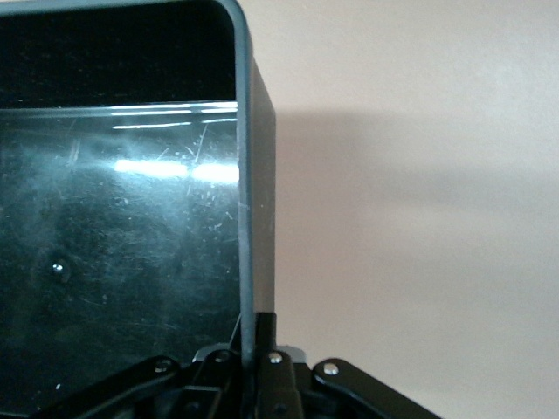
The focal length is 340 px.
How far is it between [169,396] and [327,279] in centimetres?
22.9

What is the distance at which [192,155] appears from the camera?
23.0 cm

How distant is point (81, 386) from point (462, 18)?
0.400 metres

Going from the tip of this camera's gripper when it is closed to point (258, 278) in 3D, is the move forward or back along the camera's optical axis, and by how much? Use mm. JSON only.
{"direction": "back", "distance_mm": 26}

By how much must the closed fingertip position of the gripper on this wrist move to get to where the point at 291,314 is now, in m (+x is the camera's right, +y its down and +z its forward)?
(0.020, 0.043, 0.171)

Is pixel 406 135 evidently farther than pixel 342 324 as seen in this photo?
No

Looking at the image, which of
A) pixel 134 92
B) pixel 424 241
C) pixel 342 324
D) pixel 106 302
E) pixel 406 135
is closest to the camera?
pixel 134 92

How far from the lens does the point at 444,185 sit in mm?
284

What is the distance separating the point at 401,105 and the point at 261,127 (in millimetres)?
177

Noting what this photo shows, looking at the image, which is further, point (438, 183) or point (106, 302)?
point (438, 183)

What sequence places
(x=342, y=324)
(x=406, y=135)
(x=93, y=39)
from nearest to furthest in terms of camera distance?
1. (x=93, y=39)
2. (x=406, y=135)
3. (x=342, y=324)

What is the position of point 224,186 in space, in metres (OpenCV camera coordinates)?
(-0.039, -0.017, 0.230)

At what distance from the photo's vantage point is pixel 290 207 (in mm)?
305

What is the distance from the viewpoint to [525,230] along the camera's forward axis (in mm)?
287

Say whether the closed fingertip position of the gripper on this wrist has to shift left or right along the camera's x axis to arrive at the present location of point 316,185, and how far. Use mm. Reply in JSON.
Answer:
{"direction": "right", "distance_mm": 41}

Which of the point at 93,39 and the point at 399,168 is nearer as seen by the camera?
the point at 93,39

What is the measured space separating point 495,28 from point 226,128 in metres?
0.213

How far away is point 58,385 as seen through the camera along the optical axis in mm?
258

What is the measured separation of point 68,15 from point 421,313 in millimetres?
334

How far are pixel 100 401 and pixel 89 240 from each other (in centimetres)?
17.9

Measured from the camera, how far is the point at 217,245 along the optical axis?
0.236m

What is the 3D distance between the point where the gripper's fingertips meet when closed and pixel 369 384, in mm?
72

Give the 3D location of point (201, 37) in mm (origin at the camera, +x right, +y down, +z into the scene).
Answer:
(-32, -69, 133)

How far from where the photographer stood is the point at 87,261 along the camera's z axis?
0.249 meters

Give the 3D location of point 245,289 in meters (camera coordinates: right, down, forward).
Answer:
(-0.013, 0.028, 0.123)

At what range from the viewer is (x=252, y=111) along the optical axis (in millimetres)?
114

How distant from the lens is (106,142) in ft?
0.777
